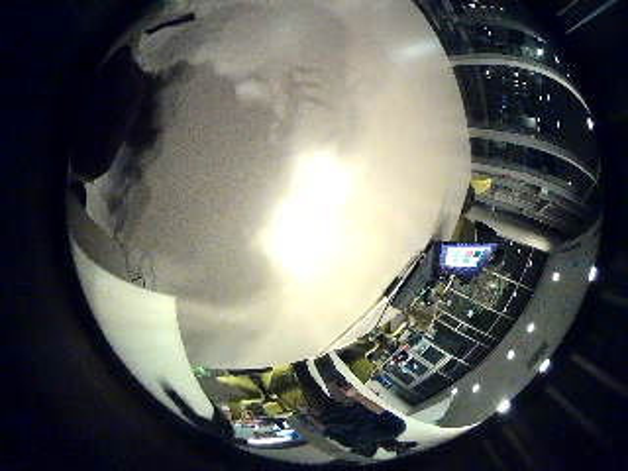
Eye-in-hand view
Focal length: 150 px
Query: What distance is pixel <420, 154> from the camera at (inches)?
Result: 9.8
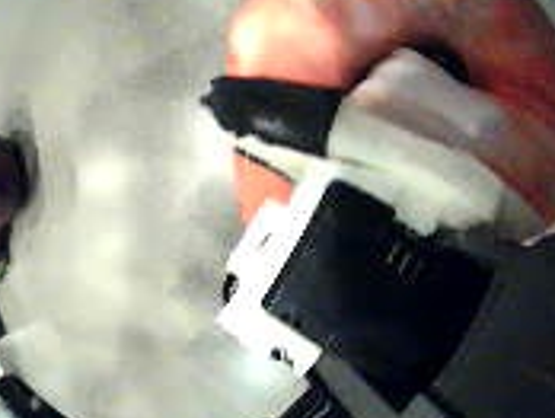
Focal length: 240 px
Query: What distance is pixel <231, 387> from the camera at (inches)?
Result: 4.6
